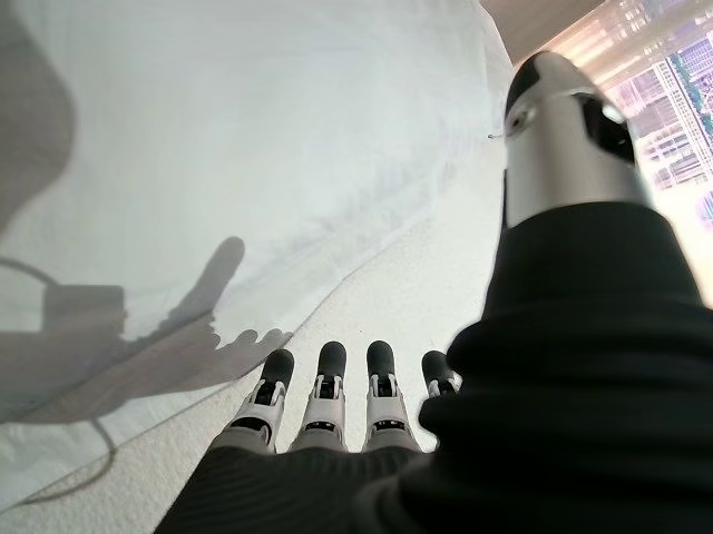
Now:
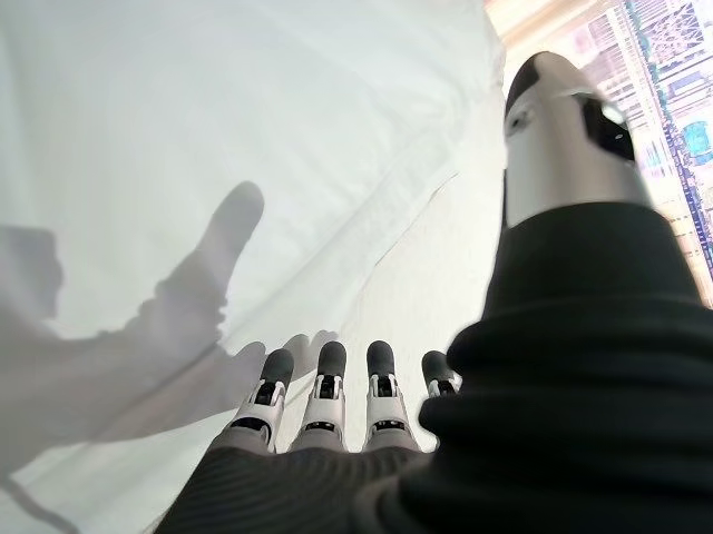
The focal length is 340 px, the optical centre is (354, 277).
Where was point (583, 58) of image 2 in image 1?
[629, 110]
